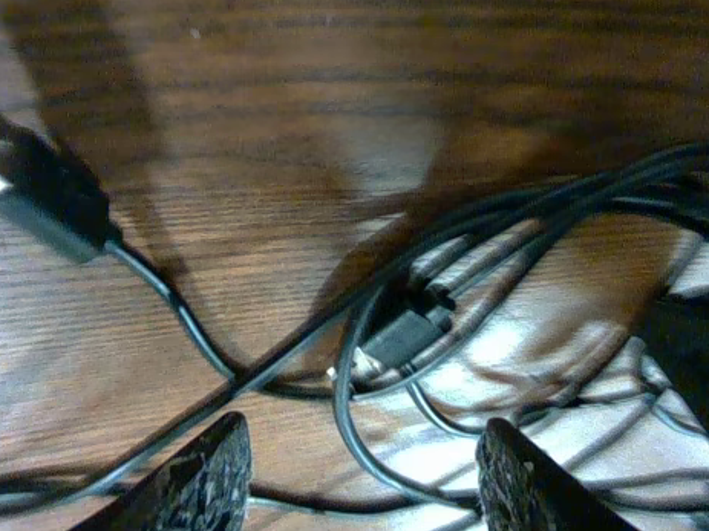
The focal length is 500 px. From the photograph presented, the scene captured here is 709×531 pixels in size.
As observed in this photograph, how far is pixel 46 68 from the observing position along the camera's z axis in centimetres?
7.5

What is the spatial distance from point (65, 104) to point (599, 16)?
9.3 centimetres

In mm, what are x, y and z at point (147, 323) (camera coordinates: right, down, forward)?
(-42, 12, 102)

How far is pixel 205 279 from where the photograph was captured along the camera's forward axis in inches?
3.94

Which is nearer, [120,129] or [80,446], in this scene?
[120,129]

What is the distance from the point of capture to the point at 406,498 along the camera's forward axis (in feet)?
0.528

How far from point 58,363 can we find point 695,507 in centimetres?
27.7

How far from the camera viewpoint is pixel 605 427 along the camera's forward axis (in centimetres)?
16.9

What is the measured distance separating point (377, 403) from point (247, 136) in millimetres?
79

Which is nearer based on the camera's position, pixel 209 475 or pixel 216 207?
pixel 209 475

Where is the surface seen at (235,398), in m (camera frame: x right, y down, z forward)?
(-0.028, 0.031, 0.118)

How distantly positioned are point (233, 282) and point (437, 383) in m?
0.064

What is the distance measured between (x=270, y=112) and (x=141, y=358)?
0.193 feet

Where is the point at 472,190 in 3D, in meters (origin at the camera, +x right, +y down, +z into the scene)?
(0.025, -0.016, 0.104)

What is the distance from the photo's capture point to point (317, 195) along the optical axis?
96 millimetres

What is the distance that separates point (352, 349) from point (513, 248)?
45 millimetres

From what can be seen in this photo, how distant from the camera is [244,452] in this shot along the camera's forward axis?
86mm

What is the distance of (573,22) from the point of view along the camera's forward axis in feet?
0.293

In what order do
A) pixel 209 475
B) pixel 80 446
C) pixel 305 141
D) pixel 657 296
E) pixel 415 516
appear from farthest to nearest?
1. pixel 415 516
2. pixel 657 296
3. pixel 80 446
4. pixel 305 141
5. pixel 209 475

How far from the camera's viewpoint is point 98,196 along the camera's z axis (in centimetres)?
8.5

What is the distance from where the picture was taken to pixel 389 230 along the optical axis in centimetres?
10.4

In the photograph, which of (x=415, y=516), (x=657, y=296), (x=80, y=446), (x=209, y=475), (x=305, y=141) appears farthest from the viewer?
(x=415, y=516)

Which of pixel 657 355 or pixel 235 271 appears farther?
pixel 657 355
